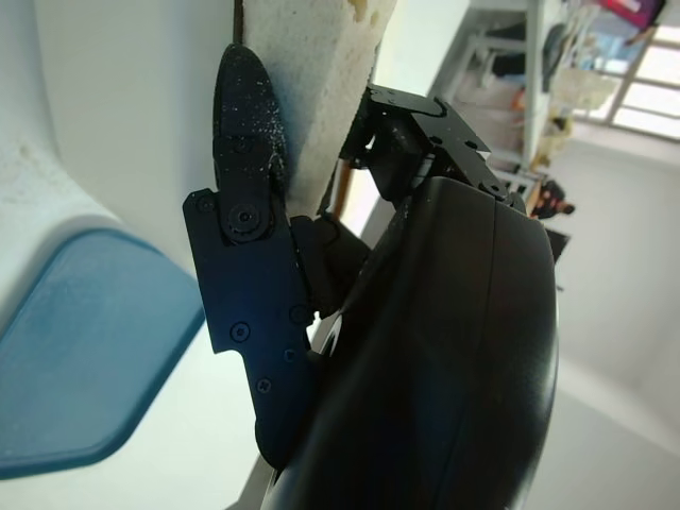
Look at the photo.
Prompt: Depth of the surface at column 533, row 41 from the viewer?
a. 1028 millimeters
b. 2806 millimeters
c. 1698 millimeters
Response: a

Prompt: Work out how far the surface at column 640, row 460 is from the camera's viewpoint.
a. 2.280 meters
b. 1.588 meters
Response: a

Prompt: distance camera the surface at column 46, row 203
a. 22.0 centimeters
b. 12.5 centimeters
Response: a

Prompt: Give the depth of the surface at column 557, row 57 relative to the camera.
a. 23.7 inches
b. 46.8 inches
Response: b

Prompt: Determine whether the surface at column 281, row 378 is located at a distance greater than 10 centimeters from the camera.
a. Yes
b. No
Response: b

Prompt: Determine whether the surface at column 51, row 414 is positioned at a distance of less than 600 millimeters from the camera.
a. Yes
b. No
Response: a

